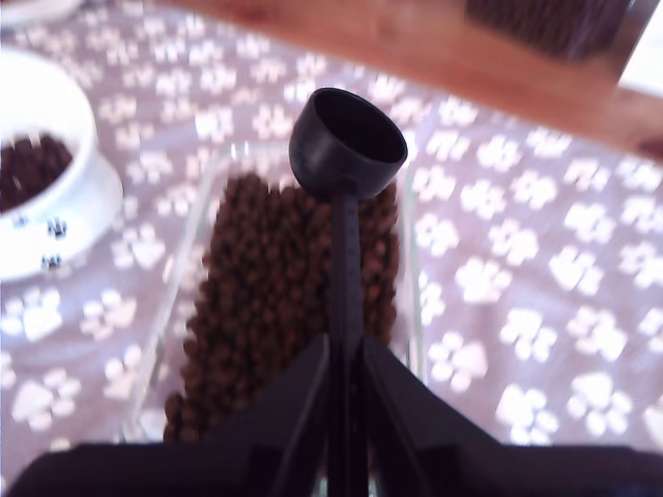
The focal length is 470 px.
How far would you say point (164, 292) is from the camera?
28.7 centimetres

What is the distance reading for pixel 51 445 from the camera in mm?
233

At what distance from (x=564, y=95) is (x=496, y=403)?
0.299m

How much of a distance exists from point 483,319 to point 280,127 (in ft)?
0.727

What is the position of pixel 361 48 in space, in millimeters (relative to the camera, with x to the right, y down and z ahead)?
(22, -200, 463)

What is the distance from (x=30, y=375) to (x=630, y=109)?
48.3 cm

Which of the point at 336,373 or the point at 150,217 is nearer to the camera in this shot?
the point at 336,373

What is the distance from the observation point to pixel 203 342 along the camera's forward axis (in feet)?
0.735

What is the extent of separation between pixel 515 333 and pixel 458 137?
17.5 centimetres

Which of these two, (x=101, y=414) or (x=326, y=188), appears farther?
(x=101, y=414)

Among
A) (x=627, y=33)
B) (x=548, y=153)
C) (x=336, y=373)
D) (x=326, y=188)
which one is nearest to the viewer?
(x=336, y=373)

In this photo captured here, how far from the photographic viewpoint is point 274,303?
24.0 cm

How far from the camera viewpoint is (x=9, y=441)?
23.4 centimetres

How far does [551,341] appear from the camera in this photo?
0.882 feet

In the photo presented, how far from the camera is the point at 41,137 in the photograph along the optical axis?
307 millimetres

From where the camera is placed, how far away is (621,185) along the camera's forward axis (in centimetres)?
34.4

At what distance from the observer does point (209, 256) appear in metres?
0.249

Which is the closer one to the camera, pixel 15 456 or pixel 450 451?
pixel 450 451

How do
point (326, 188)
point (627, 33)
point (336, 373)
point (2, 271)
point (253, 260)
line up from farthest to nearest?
point (627, 33)
point (2, 271)
point (253, 260)
point (326, 188)
point (336, 373)

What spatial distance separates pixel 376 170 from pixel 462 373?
0.138 metres

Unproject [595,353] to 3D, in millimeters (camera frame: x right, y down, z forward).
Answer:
(144, 58, 264)

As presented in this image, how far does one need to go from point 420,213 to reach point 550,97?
189 mm

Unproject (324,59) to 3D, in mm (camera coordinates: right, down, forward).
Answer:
(-13, -181, 443)
